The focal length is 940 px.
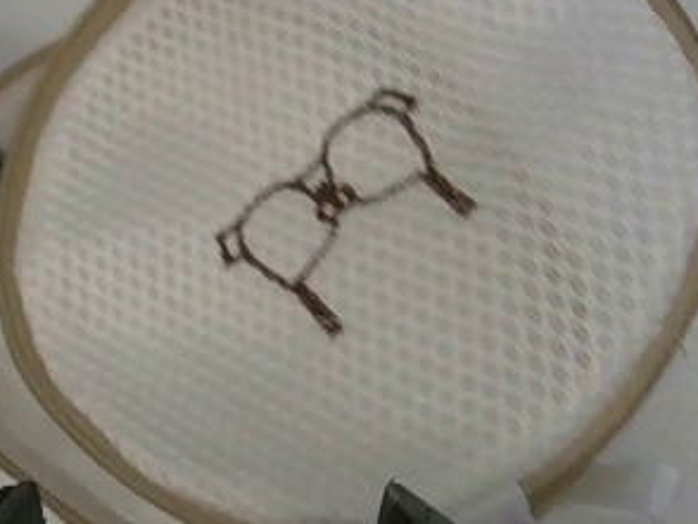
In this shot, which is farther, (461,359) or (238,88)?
(238,88)

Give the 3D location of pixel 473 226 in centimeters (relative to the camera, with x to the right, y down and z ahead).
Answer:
(2.6, -0.7, 20.6)

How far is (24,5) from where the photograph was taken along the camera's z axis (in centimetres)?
37.3

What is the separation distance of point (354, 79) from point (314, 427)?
8.0cm

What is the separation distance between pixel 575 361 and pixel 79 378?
10.9 centimetres

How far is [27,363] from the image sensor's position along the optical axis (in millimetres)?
213

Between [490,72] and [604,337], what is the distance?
0.064m

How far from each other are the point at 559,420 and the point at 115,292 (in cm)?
10.3

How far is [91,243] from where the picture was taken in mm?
220

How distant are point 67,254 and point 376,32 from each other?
3.48 inches

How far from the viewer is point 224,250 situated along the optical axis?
0.708 feet

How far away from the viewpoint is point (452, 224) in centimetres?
20.7

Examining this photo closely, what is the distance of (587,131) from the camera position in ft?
0.677

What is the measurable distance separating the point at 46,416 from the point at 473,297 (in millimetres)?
105

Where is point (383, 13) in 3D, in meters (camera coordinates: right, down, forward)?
(0.007, -0.056, 0.223)

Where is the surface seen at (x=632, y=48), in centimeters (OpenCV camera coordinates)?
(5.8, -4.3, 20.9)

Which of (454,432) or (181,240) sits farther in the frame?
(181,240)

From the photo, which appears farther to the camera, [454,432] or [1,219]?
[1,219]

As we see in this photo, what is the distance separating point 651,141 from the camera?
203 mm

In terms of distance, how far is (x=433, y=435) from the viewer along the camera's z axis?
194mm

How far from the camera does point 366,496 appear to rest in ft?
0.626
